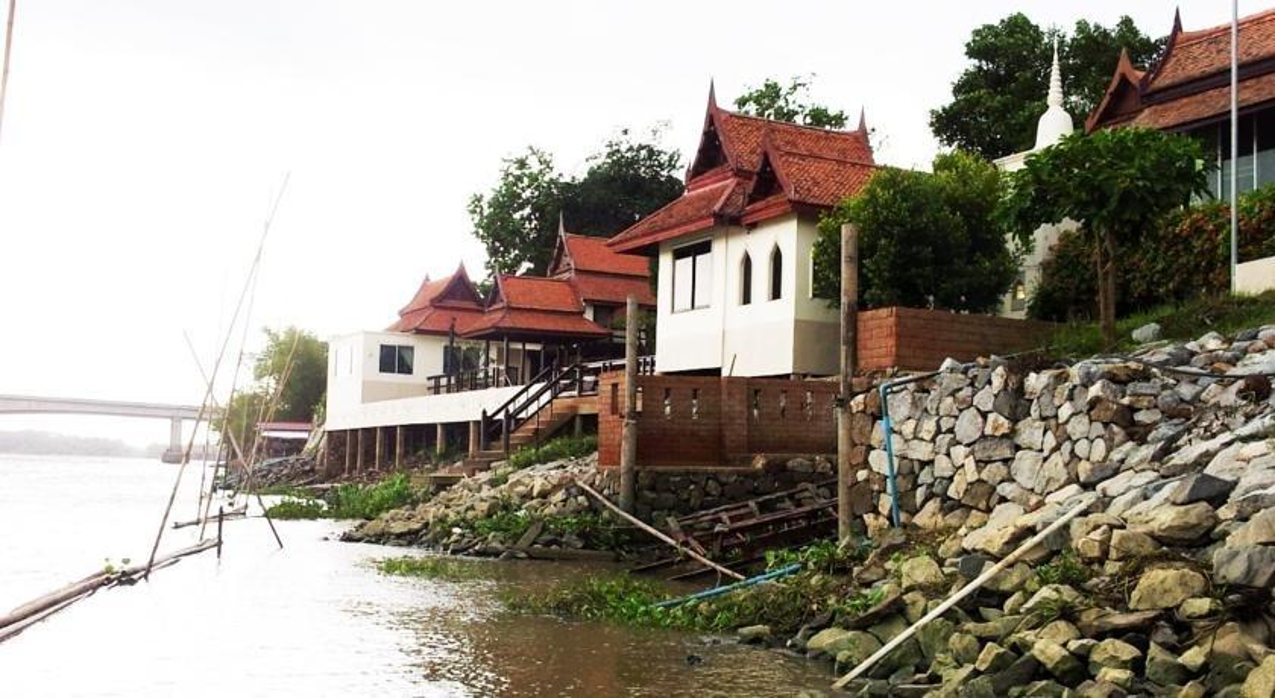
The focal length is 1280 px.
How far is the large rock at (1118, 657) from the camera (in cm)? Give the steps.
Opposite edges: (1088, 659), (1143, 655)
Real size ≈ 37.9 cm
Size in the image = √((1143 - 1088)² + (659 - 655)²) = 55 px
Distance = focal length × real size / size in the image = 1280 × 37.9 / 55 = 882.0 cm
